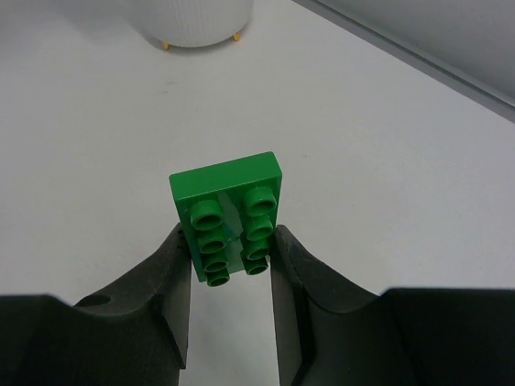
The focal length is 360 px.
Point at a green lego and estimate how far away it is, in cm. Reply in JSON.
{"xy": [225, 202], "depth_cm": 10.5}
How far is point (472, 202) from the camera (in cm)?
32.1
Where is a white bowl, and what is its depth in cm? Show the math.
Pixel: (202, 14)
Opposite edges: (135, 1), (252, 1)
Size in the image = 252 - 135 = 117 px
Actual size ≈ 13.2 cm
Distance from the camera = focal length * actual size / size in the image = 360 * 13.2 / 117 = 40.6 cm
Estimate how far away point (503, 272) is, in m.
0.288
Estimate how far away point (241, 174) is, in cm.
10.3
